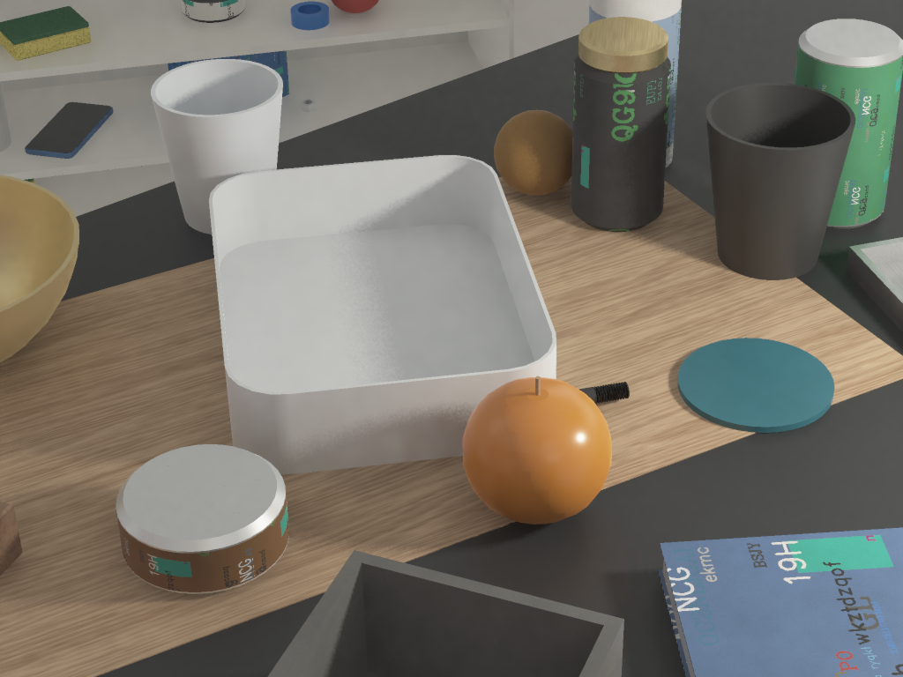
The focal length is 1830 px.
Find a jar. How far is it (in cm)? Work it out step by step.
Position in the image: (620, 123)
Opposite edges: (617, 231), (624, 17)
Size in the image = √((624 − 617)² + (231 − 17)²) = 214 px
Physical size ≈ 13.6 cm
Distance = focal length × physical size / size in the image = 1830 × 13.6 / 214 = 116.3 cm
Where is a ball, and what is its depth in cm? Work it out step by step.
Position in the image: (534, 152)
Opposite edges: (533, 110), (533, 195)
Size in the image = 195 − 110 = 85 px
Physical size ≈ 5.6 cm
Distance = focal length × physical size / size in the image = 1830 × 5.6 / 85 = 120.6 cm
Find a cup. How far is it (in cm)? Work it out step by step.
Position in the image: (217, 137)
Opposite edges: (169, 157), (279, 126)
Size in the image = √((279 − 169)² + (157 − 126)²) = 114 px
Physical size ≈ 7.3 cm
Distance = focal length × physical size / size in the image = 1830 × 7.3 / 114 = 117.2 cm
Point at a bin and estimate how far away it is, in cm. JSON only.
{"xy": [370, 308], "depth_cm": 111.6}
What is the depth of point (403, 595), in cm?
82.1
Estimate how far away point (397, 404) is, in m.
0.972
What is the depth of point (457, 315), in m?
1.109
